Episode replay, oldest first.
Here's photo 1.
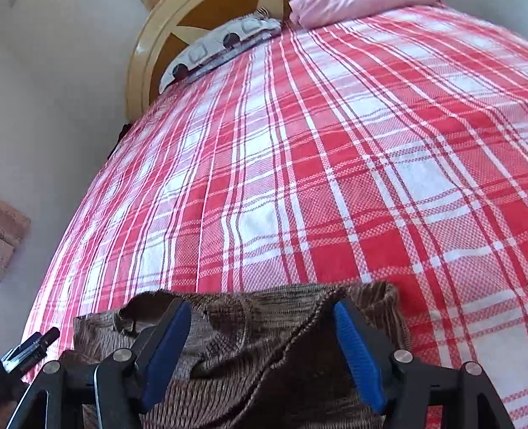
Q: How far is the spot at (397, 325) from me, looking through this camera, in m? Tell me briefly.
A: Roughly 0.126 m from the viewpoint.
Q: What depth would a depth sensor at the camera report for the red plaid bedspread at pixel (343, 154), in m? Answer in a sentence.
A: The camera is 0.269 m from the red plaid bedspread at pixel (343, 154).
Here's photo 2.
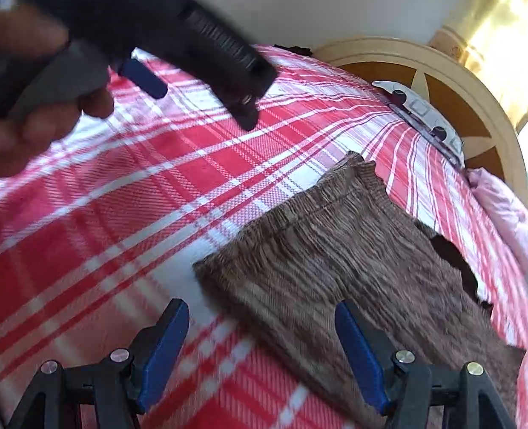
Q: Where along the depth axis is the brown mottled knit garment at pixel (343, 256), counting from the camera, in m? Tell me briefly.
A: About 0.184 m.
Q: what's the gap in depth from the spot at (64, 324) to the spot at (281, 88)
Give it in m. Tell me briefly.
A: Roughly 0.364 m farther from the camera.
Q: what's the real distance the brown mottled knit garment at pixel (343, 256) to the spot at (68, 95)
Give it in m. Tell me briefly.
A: Best guess: 0.198 m.
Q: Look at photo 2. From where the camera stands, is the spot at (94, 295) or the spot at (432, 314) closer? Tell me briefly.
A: The spot at (94, 295), I think.
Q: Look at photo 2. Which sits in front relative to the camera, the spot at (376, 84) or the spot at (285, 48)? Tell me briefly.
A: The spot at (376, 84), I think.
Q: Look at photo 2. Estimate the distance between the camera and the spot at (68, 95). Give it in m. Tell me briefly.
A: Around 0.089 m.
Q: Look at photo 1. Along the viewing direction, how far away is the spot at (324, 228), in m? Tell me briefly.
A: 0.219 m or so.
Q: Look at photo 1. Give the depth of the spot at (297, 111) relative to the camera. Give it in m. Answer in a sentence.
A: It's roughly 0.384 m from the lens.
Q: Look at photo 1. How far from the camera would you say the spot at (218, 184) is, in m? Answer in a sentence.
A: It's about 0.360 m away.
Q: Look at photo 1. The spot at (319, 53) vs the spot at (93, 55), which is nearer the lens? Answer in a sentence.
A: The spot at (319, 53) is in front.
